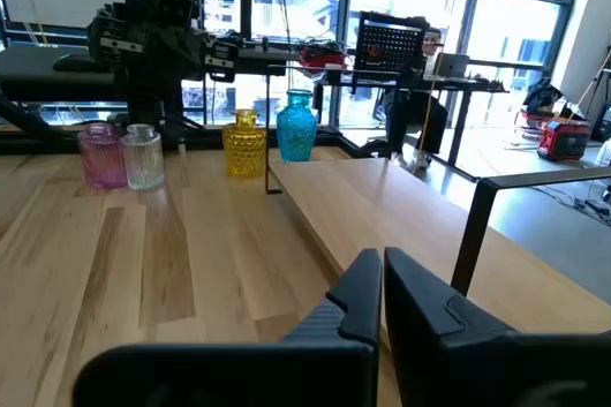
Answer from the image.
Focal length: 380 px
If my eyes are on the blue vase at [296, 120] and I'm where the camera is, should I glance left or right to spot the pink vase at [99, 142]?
left
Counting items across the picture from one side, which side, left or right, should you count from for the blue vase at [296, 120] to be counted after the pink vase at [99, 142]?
left
